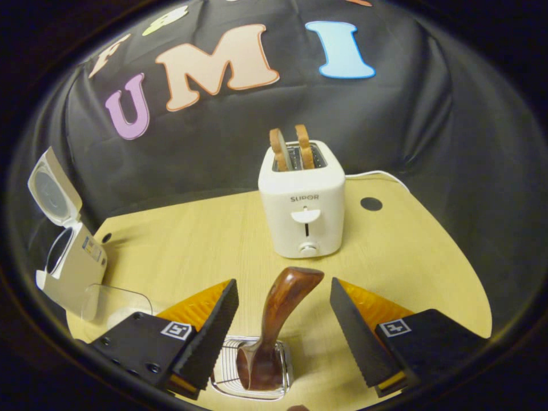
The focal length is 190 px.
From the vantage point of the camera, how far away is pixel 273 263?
309mm

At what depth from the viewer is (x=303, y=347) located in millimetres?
172

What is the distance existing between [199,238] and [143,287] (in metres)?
0.197

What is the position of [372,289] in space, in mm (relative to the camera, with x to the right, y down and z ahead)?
(148, 145, 224)

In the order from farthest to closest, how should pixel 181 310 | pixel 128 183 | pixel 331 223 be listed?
pixel 128 183 → pixel 331 223 → pixel 181 310

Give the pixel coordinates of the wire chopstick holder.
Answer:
(225, 371)

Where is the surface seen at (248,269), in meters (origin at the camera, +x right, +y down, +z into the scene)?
(-0.046, 0.128, 0.306)

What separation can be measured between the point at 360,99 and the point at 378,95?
0.210 ft

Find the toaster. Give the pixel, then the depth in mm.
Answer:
(302, 200), 222 mm

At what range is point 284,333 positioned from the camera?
197 millimetres

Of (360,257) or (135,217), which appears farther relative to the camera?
(135,217)

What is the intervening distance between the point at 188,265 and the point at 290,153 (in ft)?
1.064

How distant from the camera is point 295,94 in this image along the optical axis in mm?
427

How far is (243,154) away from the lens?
0.561 meters

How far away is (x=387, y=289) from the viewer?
0.214 metres

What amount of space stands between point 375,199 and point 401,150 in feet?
0.852

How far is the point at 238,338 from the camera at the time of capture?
0.630 feet

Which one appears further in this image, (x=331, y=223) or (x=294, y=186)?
(x=331, y=223)

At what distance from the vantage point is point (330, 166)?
239 mm

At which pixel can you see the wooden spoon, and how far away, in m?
(276, 325), 0.124 m
